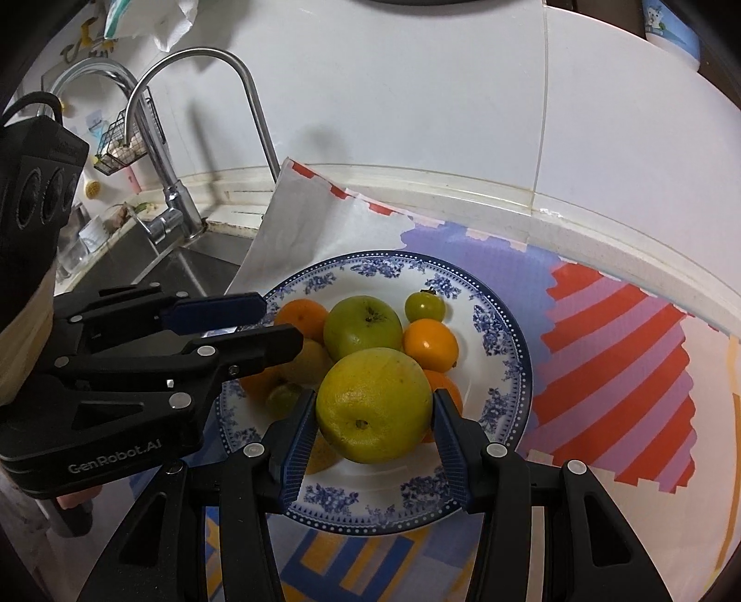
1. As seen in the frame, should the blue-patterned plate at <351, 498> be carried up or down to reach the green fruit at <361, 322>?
Up.
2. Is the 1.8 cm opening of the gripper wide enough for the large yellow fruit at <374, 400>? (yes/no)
No.
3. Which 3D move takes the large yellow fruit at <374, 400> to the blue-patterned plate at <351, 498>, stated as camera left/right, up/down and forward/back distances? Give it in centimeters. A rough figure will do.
1 cm to the left, 7 cm down, 4 cm forward.
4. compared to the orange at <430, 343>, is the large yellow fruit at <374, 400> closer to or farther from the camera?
Closer.
